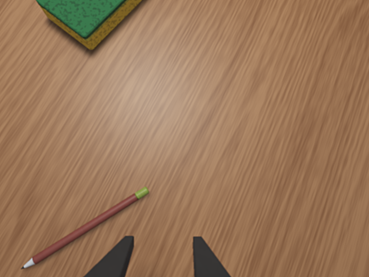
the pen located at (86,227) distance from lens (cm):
22.8
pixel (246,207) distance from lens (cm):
24.8
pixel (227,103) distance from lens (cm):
26.6
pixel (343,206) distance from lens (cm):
25.6
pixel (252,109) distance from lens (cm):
26.7
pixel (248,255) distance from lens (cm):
24.1
